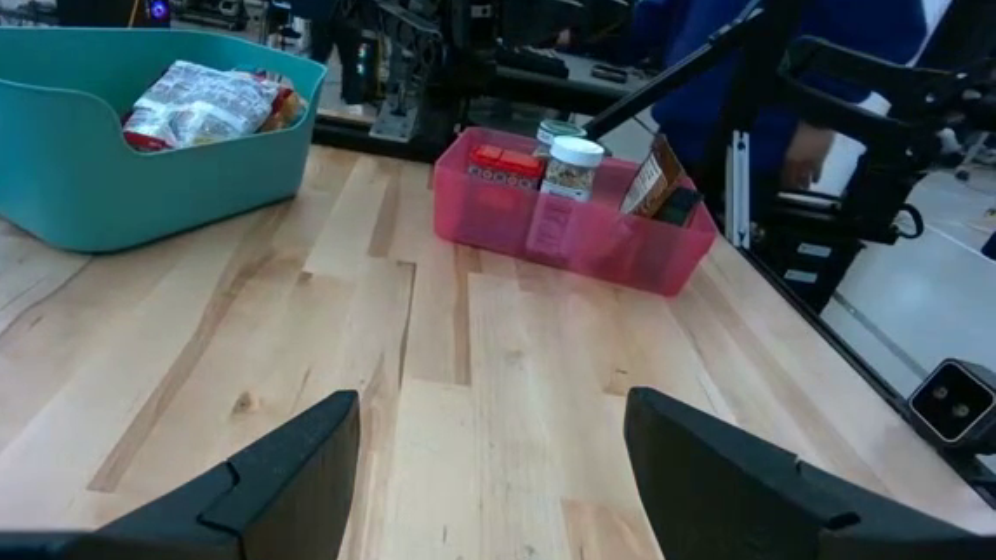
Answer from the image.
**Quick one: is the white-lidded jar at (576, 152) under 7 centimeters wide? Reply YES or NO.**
YES

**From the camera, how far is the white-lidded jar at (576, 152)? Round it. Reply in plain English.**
The white-lidded jar at (576, 152) sits 0.47 meters from the camera.

